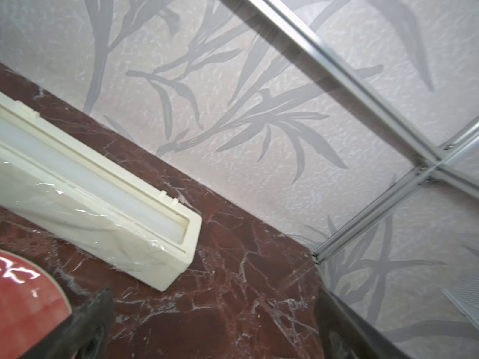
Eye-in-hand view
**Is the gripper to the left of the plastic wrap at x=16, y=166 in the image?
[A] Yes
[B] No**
B

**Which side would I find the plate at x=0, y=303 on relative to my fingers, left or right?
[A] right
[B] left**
B

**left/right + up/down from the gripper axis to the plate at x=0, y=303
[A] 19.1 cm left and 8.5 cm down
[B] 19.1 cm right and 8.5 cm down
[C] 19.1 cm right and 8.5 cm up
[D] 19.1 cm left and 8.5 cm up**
A

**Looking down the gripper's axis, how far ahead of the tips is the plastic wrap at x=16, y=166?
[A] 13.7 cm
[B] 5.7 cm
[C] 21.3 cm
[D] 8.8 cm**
A

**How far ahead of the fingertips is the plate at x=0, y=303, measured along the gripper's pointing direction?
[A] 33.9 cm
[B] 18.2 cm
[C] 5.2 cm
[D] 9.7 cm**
C

